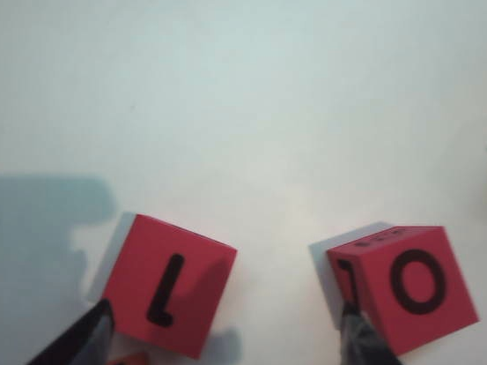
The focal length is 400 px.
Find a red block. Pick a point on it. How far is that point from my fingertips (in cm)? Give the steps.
Where the fingertips would meet: pixel (225, 316), depth: about 9.5 cm
Red block: pixel (167, 279), depth: about 18.8 cm
Ahead = object depth - fingertip depth = 18.8 - 9.5 = 9.3 cm
Right of the fingertips: about -3.6 cm
Down from the fingertips: about 2.0 cm
Total distance = sqrt(ahead^2 + right^2 + down^2) = sqrt(9.3^2 + (-3.6)^2 + 2.0^2) = 10.2 cm
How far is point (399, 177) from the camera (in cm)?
27.3
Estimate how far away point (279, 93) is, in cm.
27.1
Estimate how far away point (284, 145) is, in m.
0.26
